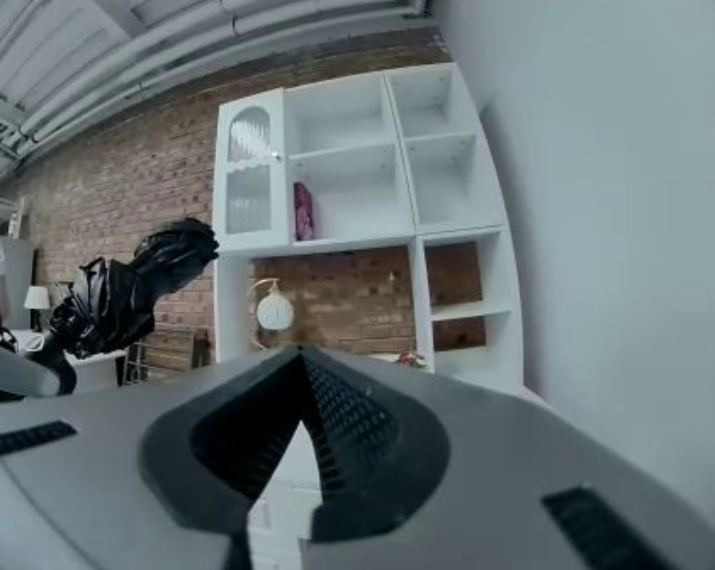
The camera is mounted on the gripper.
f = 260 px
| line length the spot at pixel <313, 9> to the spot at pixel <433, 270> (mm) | 1445 |
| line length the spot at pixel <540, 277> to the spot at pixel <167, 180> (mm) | 1920 |
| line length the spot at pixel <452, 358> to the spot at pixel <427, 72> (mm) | 1104 |
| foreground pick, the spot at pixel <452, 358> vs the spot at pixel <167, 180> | spot at pixel <452, 358> |
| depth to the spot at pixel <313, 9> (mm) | 831 |
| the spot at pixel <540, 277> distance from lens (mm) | 895 |
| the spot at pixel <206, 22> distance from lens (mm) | 798 |
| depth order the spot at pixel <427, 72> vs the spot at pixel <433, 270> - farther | spot at pixel <433, 270> |
